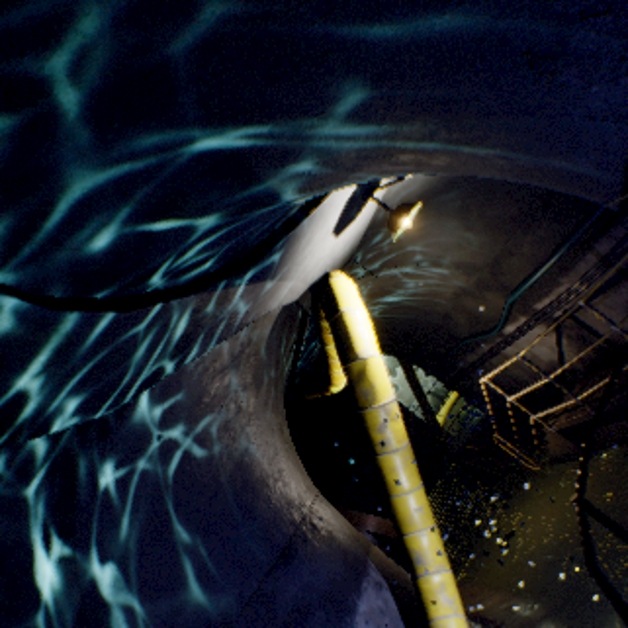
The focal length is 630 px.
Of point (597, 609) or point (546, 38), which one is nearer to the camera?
point (546, 38)

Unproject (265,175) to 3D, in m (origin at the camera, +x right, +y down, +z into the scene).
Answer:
(-0.20, -0.53, 2.61)

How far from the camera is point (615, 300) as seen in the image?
873 cm

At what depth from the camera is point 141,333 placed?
3.53 meters

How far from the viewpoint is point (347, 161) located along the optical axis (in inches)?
103

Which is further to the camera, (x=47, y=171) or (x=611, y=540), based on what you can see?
(x=611, y=540)

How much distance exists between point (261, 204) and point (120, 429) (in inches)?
83.8

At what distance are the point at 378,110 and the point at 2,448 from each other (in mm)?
2387

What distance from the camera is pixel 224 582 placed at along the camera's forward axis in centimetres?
520

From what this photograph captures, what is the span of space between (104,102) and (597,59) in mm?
1366

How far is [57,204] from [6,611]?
240 centimetres

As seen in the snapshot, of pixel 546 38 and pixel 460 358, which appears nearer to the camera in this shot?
pixel 546 38

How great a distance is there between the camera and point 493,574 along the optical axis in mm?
9401

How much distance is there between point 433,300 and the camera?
37.5 feet

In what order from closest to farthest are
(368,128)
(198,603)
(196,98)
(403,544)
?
1. (196,98)
2. (368,128)
3. (198,603)
4. (403,544)

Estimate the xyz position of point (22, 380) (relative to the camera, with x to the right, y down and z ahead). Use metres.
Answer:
(-1.25, 0.29, 2.65)

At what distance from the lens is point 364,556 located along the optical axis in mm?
6822

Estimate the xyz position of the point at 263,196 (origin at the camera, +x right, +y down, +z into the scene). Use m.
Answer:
(-0.23, -0.50, 2.91)

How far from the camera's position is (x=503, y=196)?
848 centimetres

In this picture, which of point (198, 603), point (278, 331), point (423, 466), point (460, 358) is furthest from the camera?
point (423, 466)

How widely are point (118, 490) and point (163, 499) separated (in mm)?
608

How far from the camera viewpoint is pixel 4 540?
3217 millimetres

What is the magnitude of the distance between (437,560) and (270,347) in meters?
2.87
